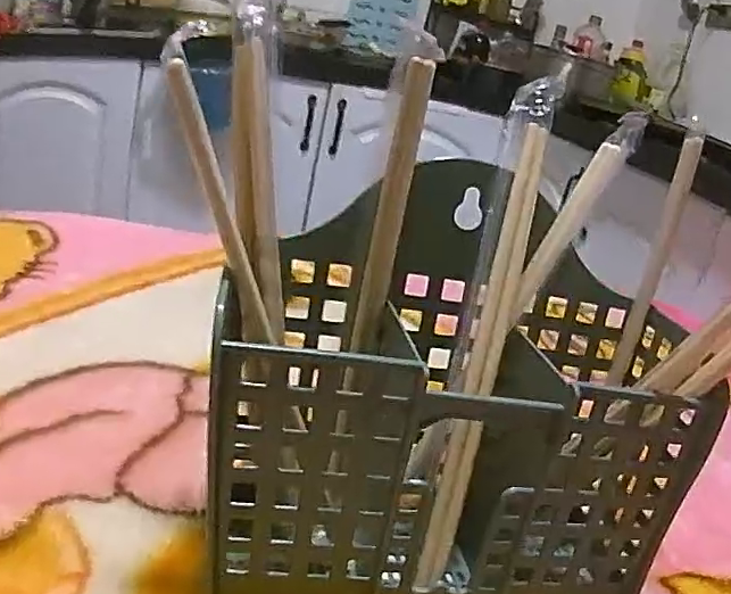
Estimate the distance between the camera and the spot at pixel <418, 250>. [cm] 27.2
please estimate depth for the green holder at <447, 472>
[cm] 23.4
What's the 3D distance the spot at pixel <504, 230> to the spot at pixel <418, 250>? [cm] 3.4
Tell me if the spot at pixel <455, 59> is farther away than the spot at pixel <545, 209>. Yes.
Compute the depth of the spot at pixel <632, 182> in camera coordinates. [cm] 107.0
